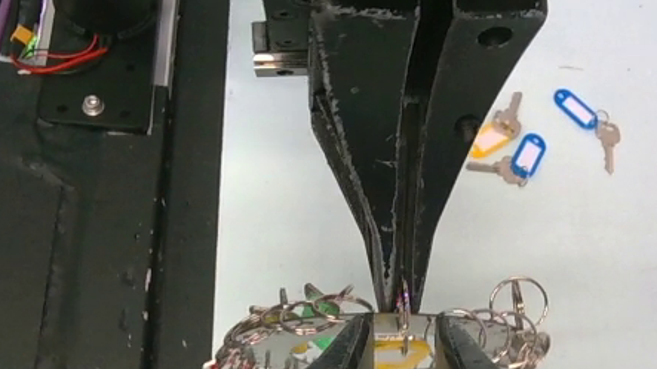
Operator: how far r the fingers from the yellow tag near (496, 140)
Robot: About 0.377 metres
